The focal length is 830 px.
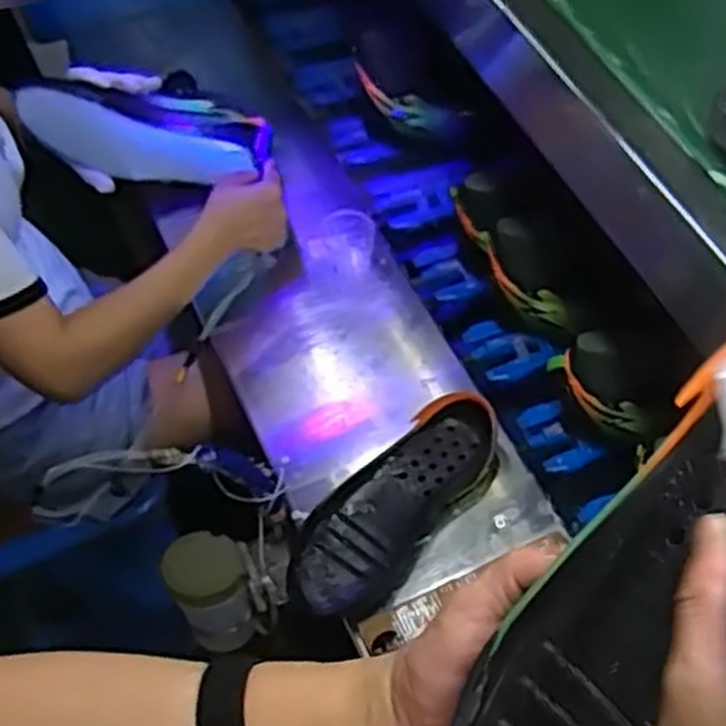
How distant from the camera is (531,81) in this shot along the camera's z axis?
1.086 m

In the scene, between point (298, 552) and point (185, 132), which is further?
point (185, 132)

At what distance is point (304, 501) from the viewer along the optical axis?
0.846 metres

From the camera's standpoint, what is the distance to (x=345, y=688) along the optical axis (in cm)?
38.7

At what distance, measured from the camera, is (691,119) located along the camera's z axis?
56.6cm

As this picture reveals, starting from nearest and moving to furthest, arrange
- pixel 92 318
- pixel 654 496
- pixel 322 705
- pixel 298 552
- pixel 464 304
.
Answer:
pixel 654 496, pixel 322 705, pixel 298 552, pixel 92 318, pixel 464 304

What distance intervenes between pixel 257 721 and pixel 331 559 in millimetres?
388

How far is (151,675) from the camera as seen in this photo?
0.403 m

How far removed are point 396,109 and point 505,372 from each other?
1.254 ft

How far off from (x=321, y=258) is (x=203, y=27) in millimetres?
537

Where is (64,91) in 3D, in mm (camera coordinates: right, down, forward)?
(-287, -262, 1021)

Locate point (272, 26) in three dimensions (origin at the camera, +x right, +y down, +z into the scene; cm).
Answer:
(-10.7, -46.2, 136.7)

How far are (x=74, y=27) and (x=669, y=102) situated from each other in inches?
36.97

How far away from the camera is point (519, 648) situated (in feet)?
1.129

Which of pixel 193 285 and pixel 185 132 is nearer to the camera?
pixel 193 285

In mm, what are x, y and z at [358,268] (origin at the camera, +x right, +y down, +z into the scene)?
(3, -100, 1011)

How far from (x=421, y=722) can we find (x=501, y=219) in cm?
65.5

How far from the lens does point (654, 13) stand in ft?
2.096

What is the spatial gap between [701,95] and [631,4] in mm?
113

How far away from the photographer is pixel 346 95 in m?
1.275

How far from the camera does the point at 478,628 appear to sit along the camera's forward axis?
1.161 ft

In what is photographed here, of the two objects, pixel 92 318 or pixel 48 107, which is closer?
pixel 92 318

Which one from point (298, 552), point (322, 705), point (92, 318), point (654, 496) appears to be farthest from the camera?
point (92, 318)
